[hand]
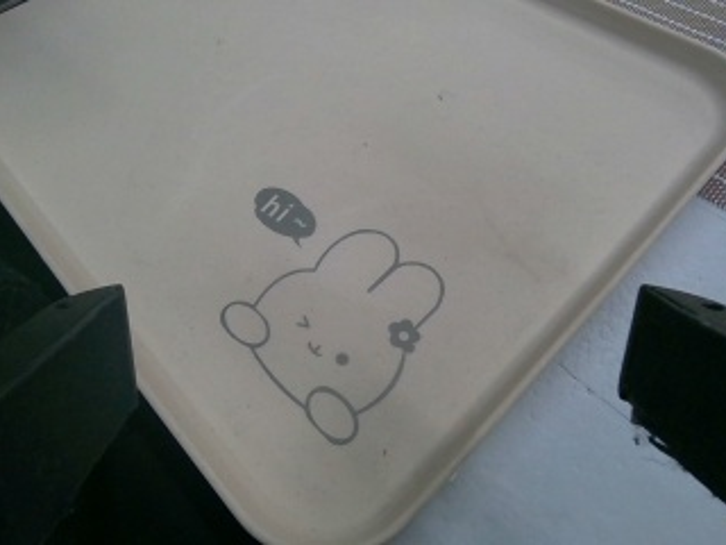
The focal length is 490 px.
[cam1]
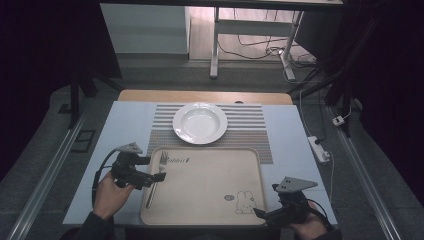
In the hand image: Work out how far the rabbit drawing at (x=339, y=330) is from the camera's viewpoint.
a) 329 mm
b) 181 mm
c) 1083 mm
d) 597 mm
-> b
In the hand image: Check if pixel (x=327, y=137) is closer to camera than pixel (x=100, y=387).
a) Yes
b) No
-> b
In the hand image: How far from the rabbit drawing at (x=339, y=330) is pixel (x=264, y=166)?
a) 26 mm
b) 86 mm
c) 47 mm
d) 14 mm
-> b
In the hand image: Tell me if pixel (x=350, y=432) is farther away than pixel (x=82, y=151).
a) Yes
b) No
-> b
